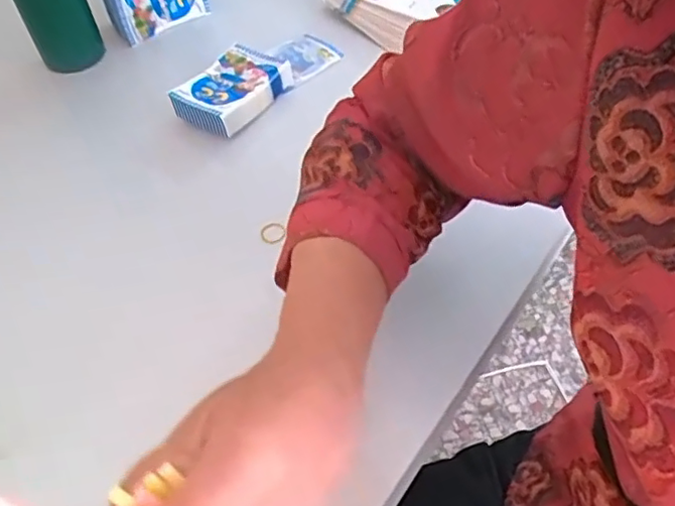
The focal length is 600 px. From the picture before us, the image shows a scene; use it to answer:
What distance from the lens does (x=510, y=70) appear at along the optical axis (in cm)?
26.3

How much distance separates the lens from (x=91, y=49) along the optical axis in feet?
2.308

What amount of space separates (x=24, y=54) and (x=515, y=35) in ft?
2.134

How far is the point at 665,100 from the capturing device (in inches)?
8.01

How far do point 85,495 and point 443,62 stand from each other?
1.862 feet

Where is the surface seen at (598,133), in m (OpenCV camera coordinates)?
(0.095, -0.043, 0.218)

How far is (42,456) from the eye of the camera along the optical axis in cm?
60.8

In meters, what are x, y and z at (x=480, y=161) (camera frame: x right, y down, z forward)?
(0.070, -0.045, 0.296)

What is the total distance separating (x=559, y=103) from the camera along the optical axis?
246mm

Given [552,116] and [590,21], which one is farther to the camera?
[552,116]

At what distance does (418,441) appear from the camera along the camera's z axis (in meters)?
0.374

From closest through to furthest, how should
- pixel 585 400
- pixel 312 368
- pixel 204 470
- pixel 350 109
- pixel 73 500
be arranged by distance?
1. pixel 204 470
2. pixel 312 368
3. pixel 350 109
4. pixel 585 400
5. pixel 73 500

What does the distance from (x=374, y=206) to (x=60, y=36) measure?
53.4 centimetres

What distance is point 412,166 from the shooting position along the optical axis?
34.5 centimetres

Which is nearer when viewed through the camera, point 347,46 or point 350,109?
point 350,109

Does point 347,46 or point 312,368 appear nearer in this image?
point 312,368

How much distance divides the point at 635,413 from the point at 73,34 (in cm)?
67.9

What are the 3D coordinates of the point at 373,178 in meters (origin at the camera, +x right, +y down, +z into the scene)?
(0.020, -0.041, 0.329)

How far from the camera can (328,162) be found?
1.099 feet

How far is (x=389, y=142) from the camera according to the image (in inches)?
13.38

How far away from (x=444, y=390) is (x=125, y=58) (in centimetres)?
56.4

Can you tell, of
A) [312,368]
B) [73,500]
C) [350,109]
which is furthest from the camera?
[73,500]
